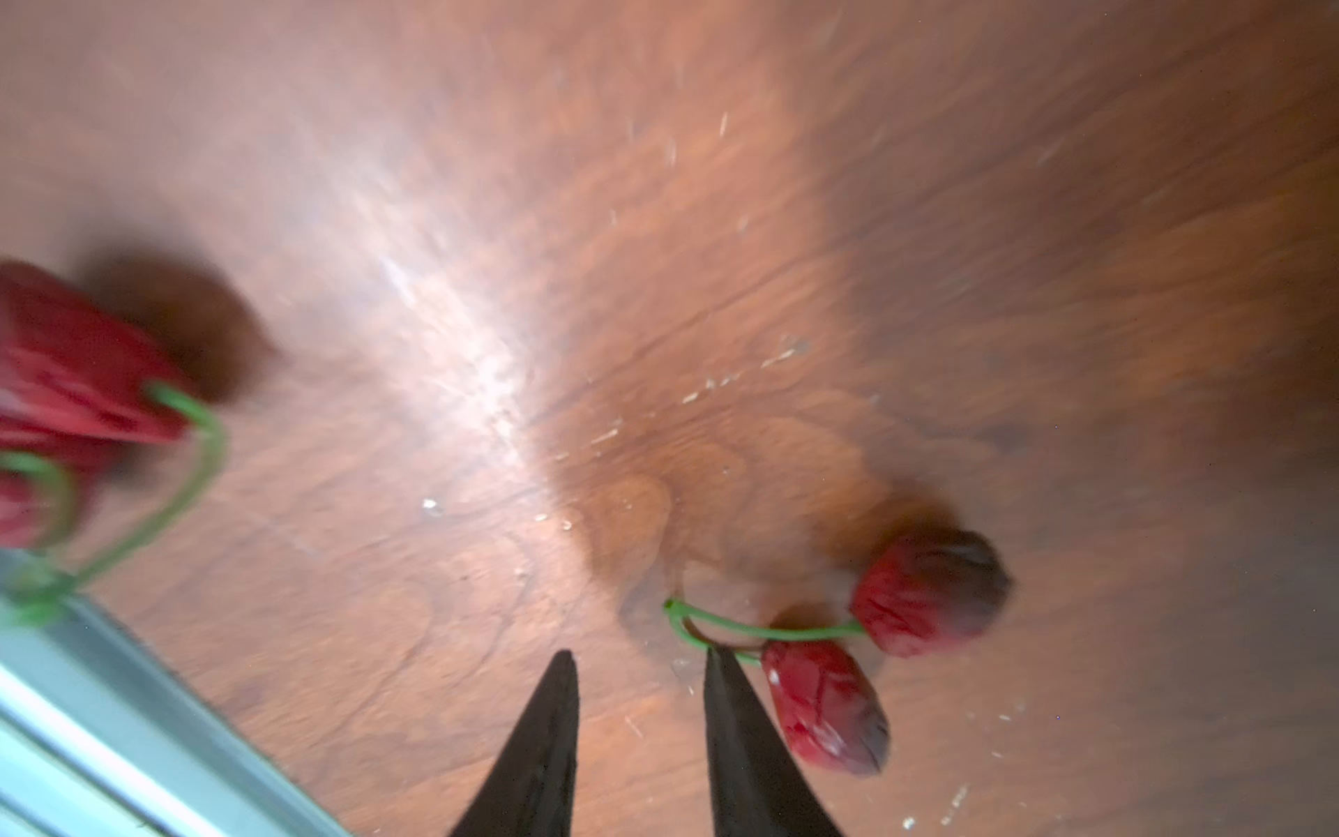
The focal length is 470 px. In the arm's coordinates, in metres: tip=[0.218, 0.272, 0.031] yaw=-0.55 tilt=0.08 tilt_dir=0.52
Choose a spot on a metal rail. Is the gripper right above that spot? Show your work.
Metal rail: at (109, 725)
Going straight down, the gripper lands at: (635, 593)
Offset right in the picture ≈ -0.151 m
Offset up in the picture ≈ -0.048 m
Picture right, in the arm's axes = (cos(yaw), sin(yaw)) = (cos(-0.55), sin(-0.55)) = (0.853, -0.523)
Picture up, in the arm's axes = (-sin(yaw), cos(yaw)) = (0.523, 0.853)
Move = offset right × picture right + offset up × picture up = -0.151 × (0.853, -0.523) + (-0.048) × (0.523, 0.853) = (-0.154, 0.038) m
New position = tip + move = (0.218, 0.272) + (-0.154, 0.038) = (0.064, 0.310) m
Distance to move = √((-0.154)² + 0.038²) = 0.159 m
Lined up (within 0.02 m)? 0.159 ≥ 0.02, so no
